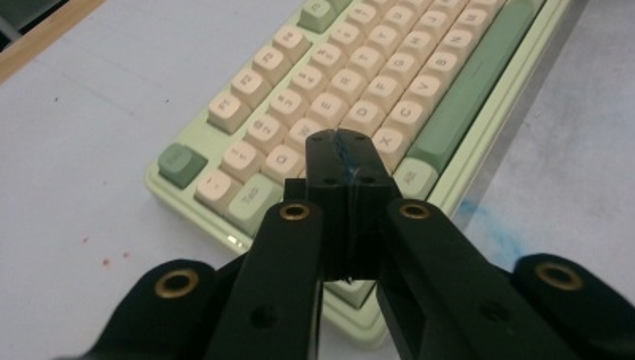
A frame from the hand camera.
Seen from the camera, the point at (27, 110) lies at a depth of 10.9 inches.
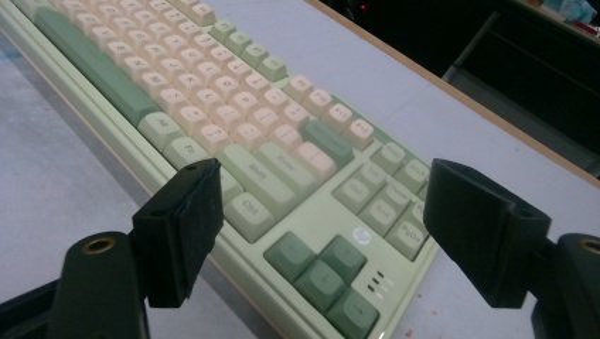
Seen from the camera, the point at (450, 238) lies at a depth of 3.5 inches.
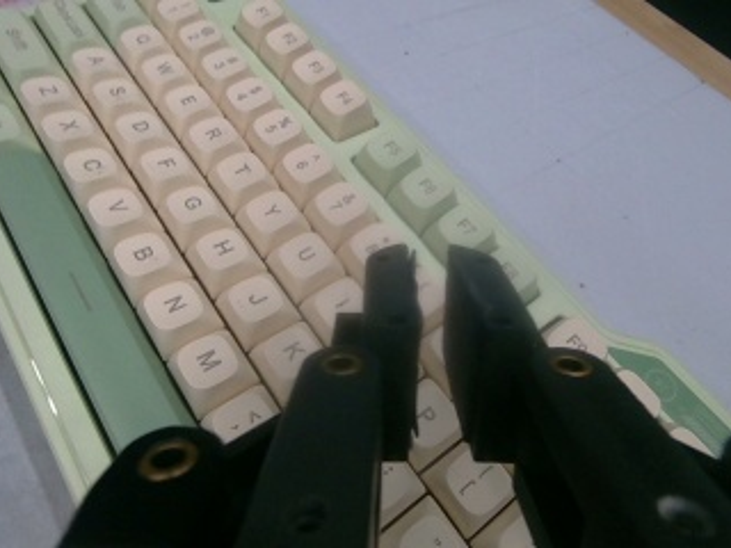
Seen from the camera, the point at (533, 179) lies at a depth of 9.0 inches.
